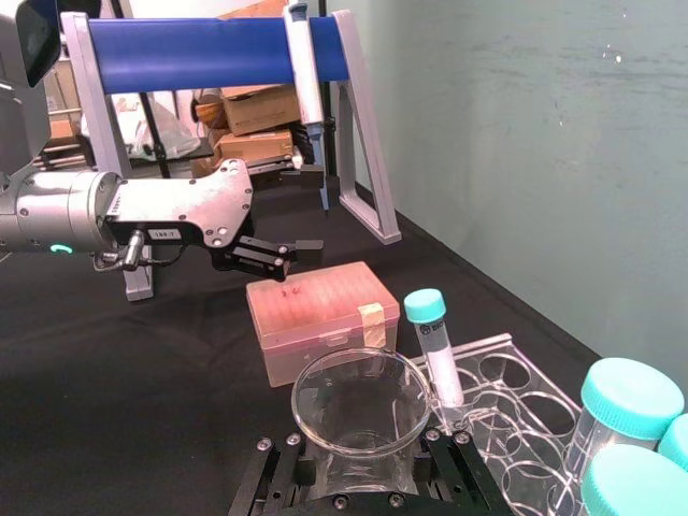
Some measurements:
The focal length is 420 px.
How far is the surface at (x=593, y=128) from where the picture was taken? 716 mm
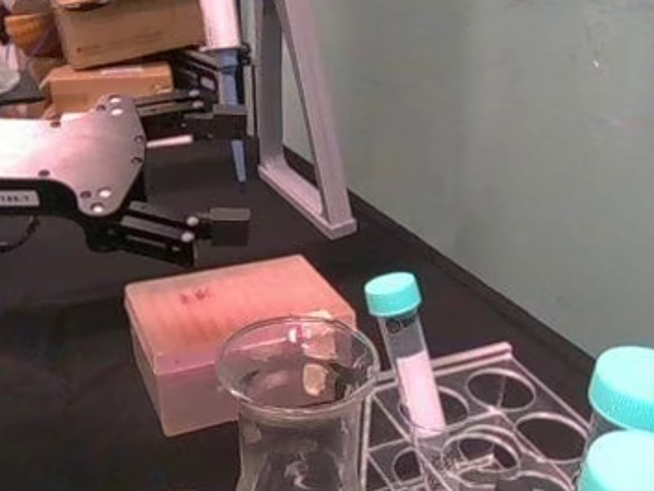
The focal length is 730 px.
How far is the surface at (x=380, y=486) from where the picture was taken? 358 mm
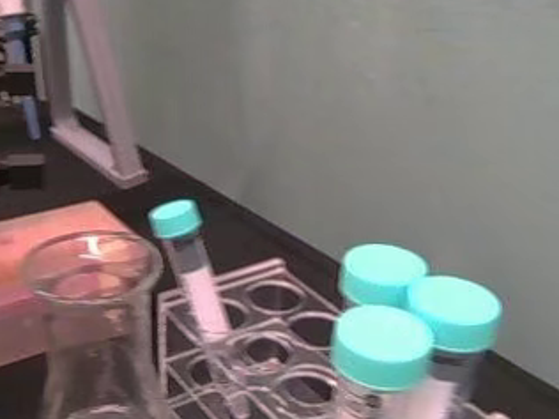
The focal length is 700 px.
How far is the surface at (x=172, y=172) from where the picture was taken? 683 mm
